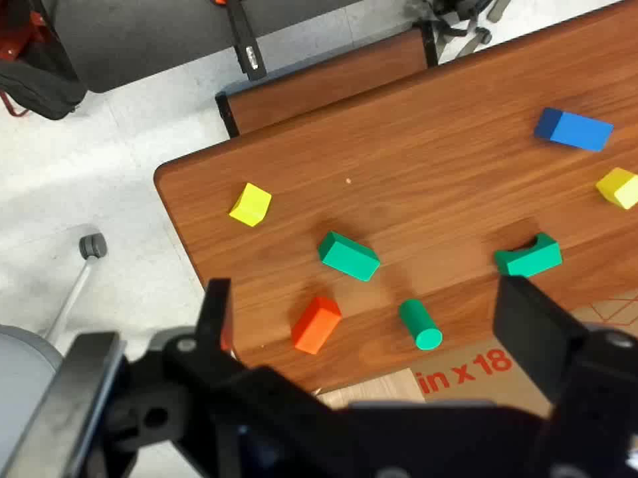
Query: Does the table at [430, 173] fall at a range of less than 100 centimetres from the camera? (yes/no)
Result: yes
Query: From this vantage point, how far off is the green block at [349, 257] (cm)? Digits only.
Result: 53.4
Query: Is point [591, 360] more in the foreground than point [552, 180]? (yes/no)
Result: yes
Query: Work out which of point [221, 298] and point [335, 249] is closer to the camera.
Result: point [221, 298]
